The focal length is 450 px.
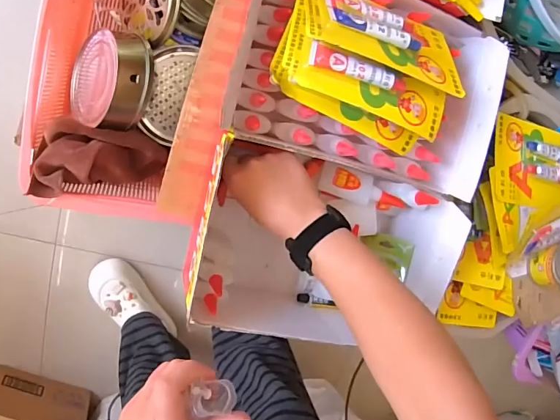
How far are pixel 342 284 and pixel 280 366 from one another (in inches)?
16.05

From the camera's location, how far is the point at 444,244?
1.555 ft

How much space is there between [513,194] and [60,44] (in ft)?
2.004

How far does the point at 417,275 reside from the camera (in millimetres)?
496

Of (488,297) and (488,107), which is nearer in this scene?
(488,107)

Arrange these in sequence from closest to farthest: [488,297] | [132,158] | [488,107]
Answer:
[488,107] < [488,297] < [132,158]

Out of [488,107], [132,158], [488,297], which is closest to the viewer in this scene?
[488,107]

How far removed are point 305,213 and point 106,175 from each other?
0.304m

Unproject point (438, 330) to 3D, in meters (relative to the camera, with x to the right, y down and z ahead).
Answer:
(0.120, 0.086, 0.312)

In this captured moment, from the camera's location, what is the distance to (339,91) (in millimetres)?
370

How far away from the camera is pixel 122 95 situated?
0.521 m

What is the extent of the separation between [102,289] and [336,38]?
762mm

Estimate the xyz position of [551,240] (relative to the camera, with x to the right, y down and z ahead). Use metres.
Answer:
(0.344, 0.028, 0.493)

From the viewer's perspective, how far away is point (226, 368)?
769 millimetres

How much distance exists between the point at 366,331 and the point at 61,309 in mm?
845

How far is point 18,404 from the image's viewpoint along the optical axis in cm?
83.5

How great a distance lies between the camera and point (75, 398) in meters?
0.922

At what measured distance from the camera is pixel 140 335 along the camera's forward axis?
0.881 metres

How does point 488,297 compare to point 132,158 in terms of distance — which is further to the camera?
point 132,158

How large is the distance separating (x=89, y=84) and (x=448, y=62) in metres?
0.492

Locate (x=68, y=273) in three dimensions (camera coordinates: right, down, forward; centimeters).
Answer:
(-47.3, 13.7, 92.6)

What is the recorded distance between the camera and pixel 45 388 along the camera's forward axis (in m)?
0.931
